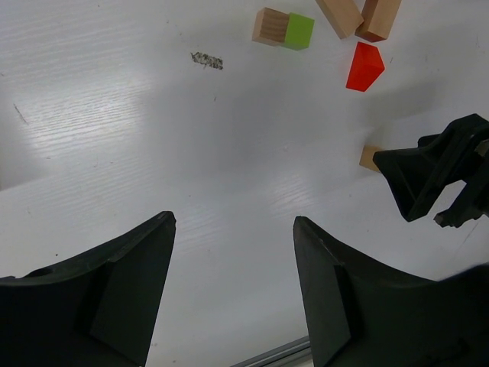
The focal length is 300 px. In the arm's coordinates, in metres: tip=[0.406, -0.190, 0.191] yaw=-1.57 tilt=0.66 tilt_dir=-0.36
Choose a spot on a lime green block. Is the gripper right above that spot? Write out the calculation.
Lime green block: at (299, 28)
Going straight down, the gripper lands at: (195, 158)
Error right in the picture ≈ 0.097 m
Error up in the picture ≈ 0.122 m
Picture right, in the arm's axes = (cos(yaw), sin(yaw)) = (cos(-1.57), sin(-1.57)) = (0.001, -1.000)
Picture up, in the arm's axes = (-sin(yaw), cos(yaw)) = (1.000, 0.001)
Move = error right × picture right + error up × picture up = 0.097 × (0.001, -1.000) + 0.122 × (1.000, 0.001) = (0.122, -0.097) m
New position = tip + move = (0.406, -0.190) + (0.122, -0.097) = (0.528, -0.287) m
Distance to move = √(0.122² + (-0.097)²) = 0.156 m
Lined up (within 0.02 m)? 0.156 ≥ 0.02, so no
